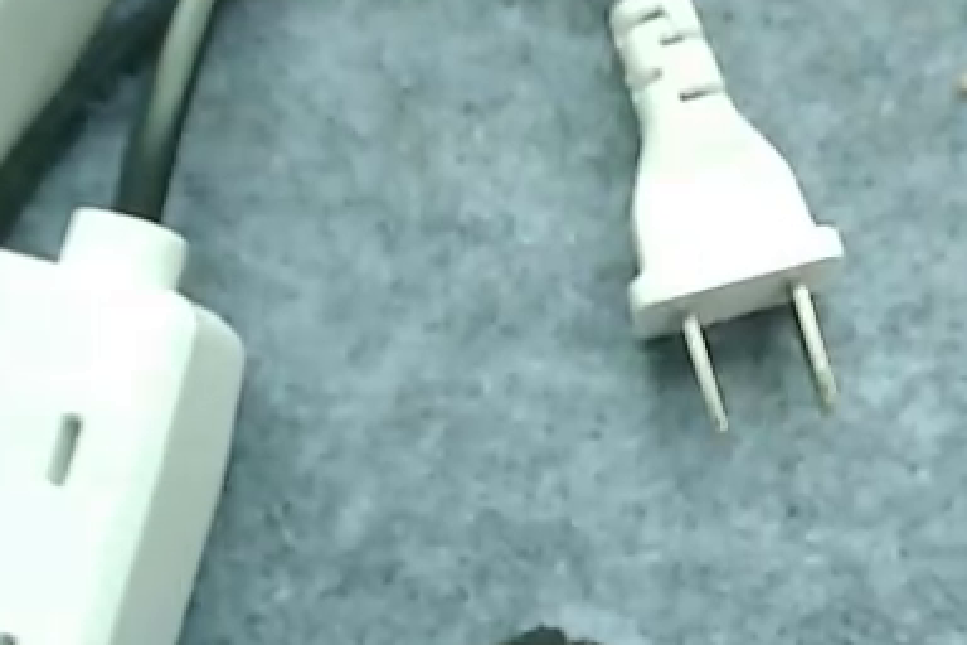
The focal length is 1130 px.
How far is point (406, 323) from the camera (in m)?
0.133
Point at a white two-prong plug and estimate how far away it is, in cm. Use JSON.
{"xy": [729, 235], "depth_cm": 12.3}
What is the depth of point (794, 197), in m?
0.124
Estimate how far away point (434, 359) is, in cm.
13.3
